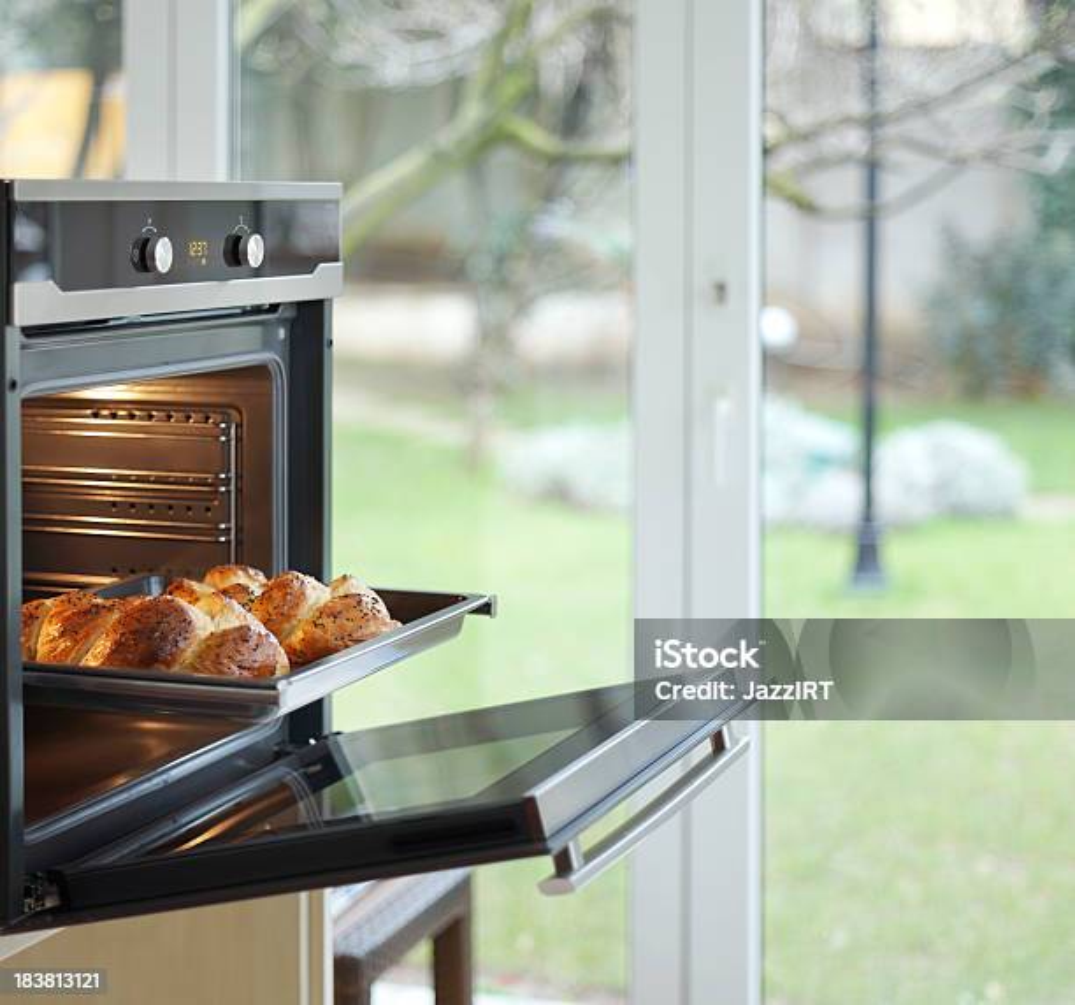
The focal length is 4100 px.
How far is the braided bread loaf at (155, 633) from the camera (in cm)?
335.2
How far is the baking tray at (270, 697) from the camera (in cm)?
321.5
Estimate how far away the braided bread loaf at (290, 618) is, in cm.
343.9
